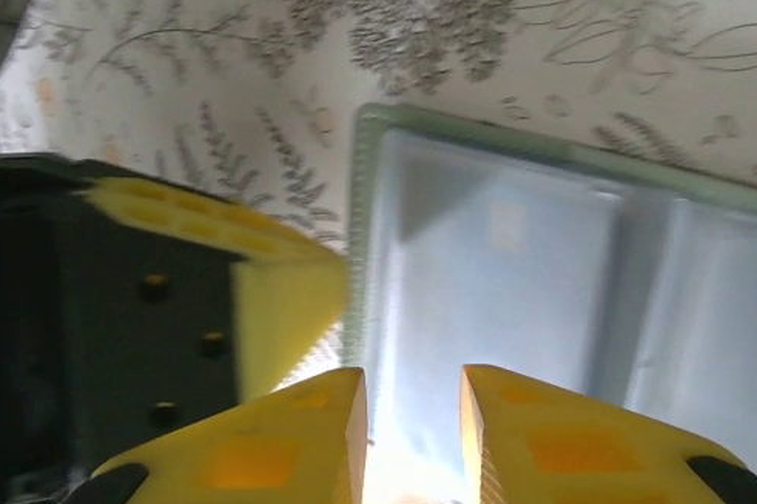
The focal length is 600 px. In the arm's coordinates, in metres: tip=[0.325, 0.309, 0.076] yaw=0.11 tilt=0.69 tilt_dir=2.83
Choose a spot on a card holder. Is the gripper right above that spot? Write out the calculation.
Card holder: pixel (649, 290)
Where the gripper would land: (556, 286)
Error right in the image ≈ 0.021 m
Error up in the image ≈ 0.005 m
Image right, in the arm's axes = (cos(yaw), sin(yaw)) = (cos(0.11), sin(0.11)) = (0.994, 0.110)
Image up, in the arm's axes = (-sin(yaw), cos(yaw)) = (-0.110, 0.994)
Move = error right × image right + error up × image up = 0.021 × (0.994, 0.110) + 0.005 × (-0.110, 0.994) = (0.020, 0.007) m
New position = tip + move = (0.325, 0.309) + (0.020, 0.007) = (0.345, 0.316) m
Length of the move = √(0.020² + 0.007²) = 0.021 m
Lined up (within 0.02 m)? 0.021 ≥ 0.02, so no
